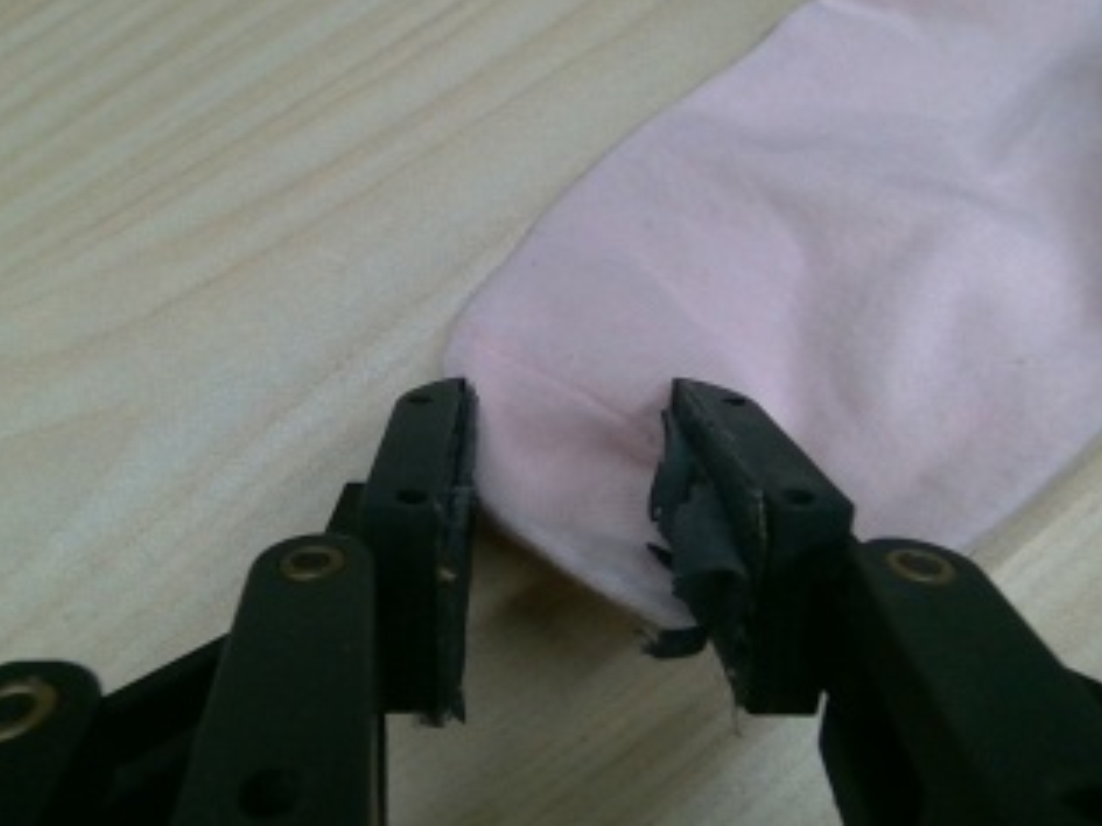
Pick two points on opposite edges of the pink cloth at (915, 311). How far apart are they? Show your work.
Physical size ~ 8.2 cm
Edges: (729, 73), (1045, 479)
Size in pixels = sqrt((1045 - 729)**2 + (479 - 73)**2) = 514 px
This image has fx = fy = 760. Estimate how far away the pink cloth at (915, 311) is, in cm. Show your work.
Distance from the camera = focal length * physical size / size in pixels = 760 * 8.2 / 514 = 12.1 cm
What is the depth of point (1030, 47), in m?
0.130
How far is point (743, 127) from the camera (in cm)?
12.8
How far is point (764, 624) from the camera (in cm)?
7.2
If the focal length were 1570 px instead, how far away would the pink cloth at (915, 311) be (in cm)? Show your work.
Distance from the camera = focal length * physical size / size in pixels = 1570 * 8.2 / 514 = 25.0 cm
